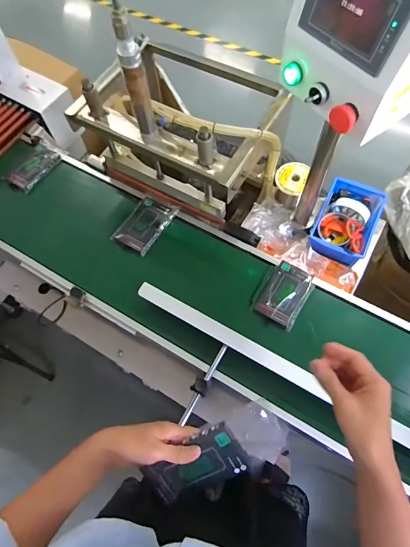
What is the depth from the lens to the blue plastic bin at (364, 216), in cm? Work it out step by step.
Edges: (362, 184), (331, 259)
Real span parallel to the image plane ≈ 20.6 cm
Span in pixels = √((362 - 331)² + (259 - 184)²) = 81 px
Focal length ≈ 350 px
Depth = focal length · real span / span in pixels = 350 · 20.6 / 81 = 89.0 cm
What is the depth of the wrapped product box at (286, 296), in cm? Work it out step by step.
Edges: (297, 267), (268, 319)
Real span parallel to the image plane ≈ 12.9 cm
Span in pixels = √((297 - 268)² + (319 - 267)²) = 60 px
Depth = focal length · real span / span in pixels = 350 · 12.9 / 60 = 75.2 cm
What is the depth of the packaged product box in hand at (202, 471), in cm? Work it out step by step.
Edges: (156, 494), (237, 440)
Real span parallel to the image plane ≈ 13.0 cm
Span in pixels = √((237 - 156)² + (494 - 440)²) = 97 px
Depth = focal length · real span / span in pixels = 350 · 13.0 / 97 = 46.9 cm
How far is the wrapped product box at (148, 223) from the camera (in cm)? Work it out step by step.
Edges: (161, 203), (126, 248)
Real span parallel to the image plane ≈ 13.7 cm
Span in pixels = √((161 - 126)² + (248 - 203)²) = 57 px
Depth = focal length · real span / span in pixels = 350 · 13.7 / 57 = 84.1 cm
